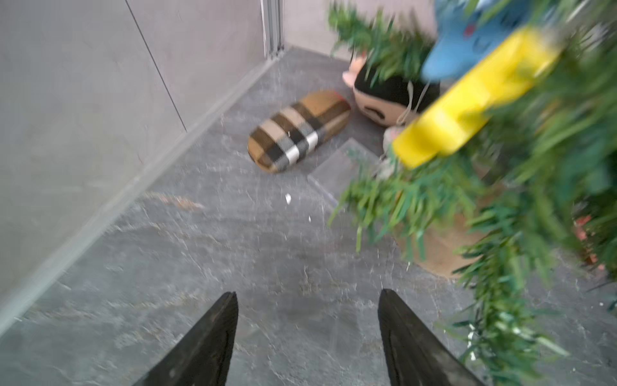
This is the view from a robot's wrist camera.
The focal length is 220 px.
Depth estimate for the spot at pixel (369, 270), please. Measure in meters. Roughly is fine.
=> 0.21 m.
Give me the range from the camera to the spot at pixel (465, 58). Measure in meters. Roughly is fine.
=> 0.11 m.
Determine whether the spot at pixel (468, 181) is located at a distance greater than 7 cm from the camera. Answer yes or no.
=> Yes.
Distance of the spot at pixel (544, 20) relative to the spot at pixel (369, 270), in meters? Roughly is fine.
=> 0.19 m.
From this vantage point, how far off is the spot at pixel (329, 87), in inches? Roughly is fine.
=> 15 in.
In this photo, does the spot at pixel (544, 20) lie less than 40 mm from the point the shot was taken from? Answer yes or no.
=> No.
